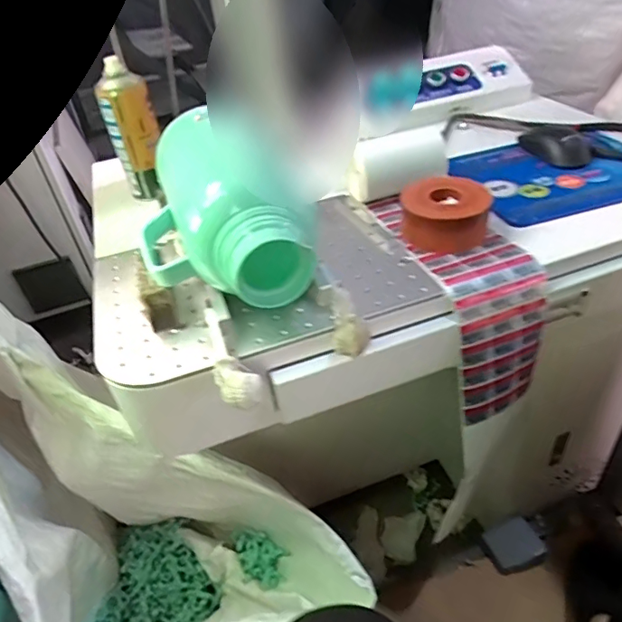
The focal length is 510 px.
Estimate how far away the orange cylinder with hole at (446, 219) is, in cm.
59.7
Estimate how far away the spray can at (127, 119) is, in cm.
72.6
